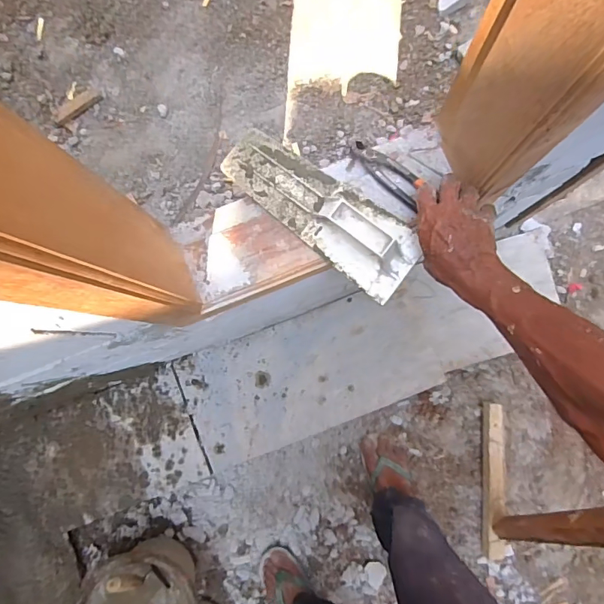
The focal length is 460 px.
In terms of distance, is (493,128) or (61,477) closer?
(493,128)

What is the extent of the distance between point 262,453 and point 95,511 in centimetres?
46.7

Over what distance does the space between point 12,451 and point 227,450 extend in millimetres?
555

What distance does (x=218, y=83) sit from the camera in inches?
53.21

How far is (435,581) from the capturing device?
65.3 centimetres

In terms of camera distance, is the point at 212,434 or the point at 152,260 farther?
the point at 212,434

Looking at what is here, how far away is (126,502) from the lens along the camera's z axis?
4.055ft

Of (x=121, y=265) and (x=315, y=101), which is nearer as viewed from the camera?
(x=121, y=265)

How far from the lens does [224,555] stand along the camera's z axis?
127.3 cm

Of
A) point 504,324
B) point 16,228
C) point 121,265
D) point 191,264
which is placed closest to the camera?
point 16,228

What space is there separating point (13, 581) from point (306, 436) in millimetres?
827

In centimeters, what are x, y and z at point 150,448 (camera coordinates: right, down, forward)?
(-40.0, 39.0, 123.7)

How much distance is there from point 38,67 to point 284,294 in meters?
1.028

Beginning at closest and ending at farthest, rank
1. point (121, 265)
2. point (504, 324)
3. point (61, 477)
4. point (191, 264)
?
point (121, 265), point (504, 324), point (191, 264), point (61, 477)

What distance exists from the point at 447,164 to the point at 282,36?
94.7 cm

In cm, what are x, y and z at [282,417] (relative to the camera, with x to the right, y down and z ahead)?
(-5.1, 30.8, 123.0)

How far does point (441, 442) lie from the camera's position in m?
1.256

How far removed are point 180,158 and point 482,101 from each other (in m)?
1.026

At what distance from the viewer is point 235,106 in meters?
1.338

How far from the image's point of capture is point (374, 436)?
1.250 metres

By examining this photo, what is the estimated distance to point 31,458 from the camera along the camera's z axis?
1.238 m

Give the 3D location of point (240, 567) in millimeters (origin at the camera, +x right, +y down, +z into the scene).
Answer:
(-168, 729, 1271)

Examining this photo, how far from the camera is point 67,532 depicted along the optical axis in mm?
1235
